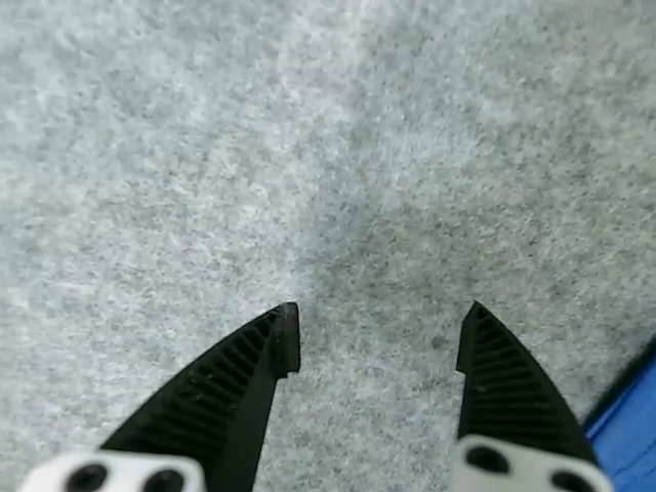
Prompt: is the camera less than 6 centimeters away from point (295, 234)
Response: no

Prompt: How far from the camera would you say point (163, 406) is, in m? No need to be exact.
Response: ~0.09 meters

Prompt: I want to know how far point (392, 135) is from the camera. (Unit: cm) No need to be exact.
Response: ~12 centimeters

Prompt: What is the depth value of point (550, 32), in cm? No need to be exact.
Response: ~11 centimeters

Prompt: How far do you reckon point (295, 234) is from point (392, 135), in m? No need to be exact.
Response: ~0.04 meters

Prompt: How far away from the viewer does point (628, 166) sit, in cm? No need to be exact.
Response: ~12 centimeters

